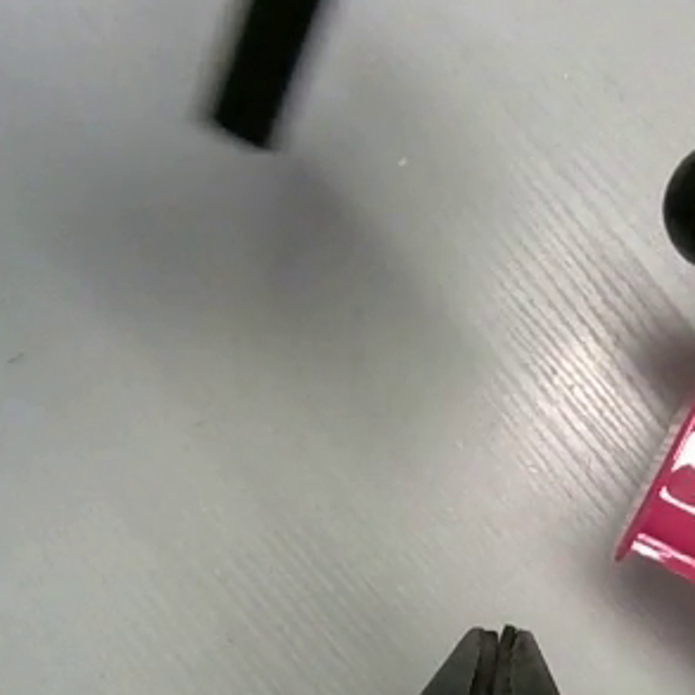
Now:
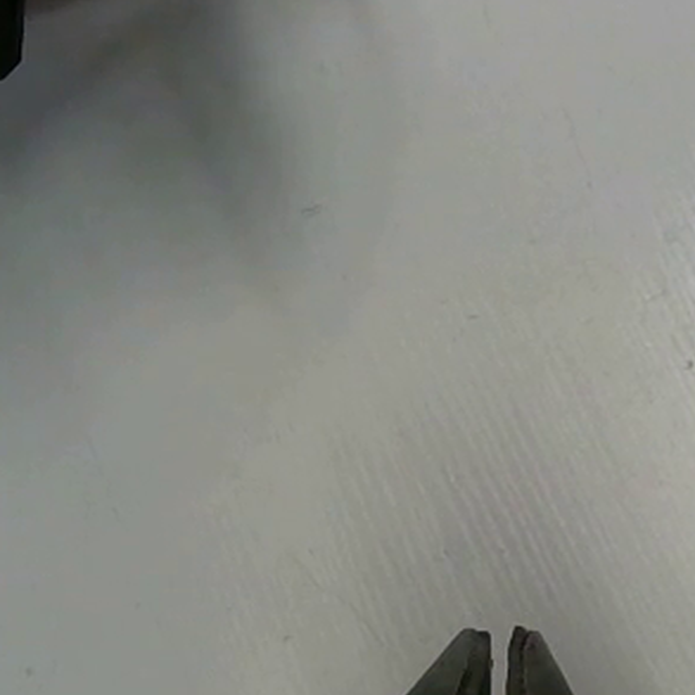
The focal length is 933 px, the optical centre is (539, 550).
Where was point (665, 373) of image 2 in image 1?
[386, 431]
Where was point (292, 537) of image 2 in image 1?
[85, 665]
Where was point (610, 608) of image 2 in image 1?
[393, 649]
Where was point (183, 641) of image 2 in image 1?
out of view
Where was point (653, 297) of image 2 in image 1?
[359, 368]
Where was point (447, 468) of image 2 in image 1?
[214, 564]
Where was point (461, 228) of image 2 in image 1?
[172, 347]
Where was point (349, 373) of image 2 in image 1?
[101, 501]
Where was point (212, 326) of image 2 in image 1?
out of view
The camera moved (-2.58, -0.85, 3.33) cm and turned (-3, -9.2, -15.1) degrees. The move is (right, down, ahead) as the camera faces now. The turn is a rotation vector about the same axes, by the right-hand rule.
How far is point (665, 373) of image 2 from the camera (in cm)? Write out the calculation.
Same point in image 1: (386, 431)
Lens distortion: small
With the camera's turn undone = (386, 431) rotated by (3, 9.2, 15.1) degrees = (577, 367)
Disparity in x = 577 - 665 = -88 px
Pixels from centre = 577 - 539 = 38 px
Depth = (focal length * move right - pixels from centre * move ahead) / disparity = (933 * (-2.58) - 38 * 3.33) / (-88) = (-2407.14 - 126.54) / (-88) = -2533.68 / (-88) = 28.8 cm
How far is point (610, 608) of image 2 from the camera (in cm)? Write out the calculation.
Same point in image 1: (393, 649)
Lens distortion: small
With the camera's turn undone = (393, 649) rotated by (3, 9.2, 15.1) degrees = (529, 578)
Disparity in x = 529 - 610 = -81 px
Pixels from centre = 529 - 539 = -10 px
Depth = (focal length * move right - pixels from centre * move ahead) / disparity = (933 * (-2.58) - (-10) * 3.33) / (-81) = (-2407.14 - (-33.3)) / (-81) = -2373.84 / (-81) = 29.3 cm
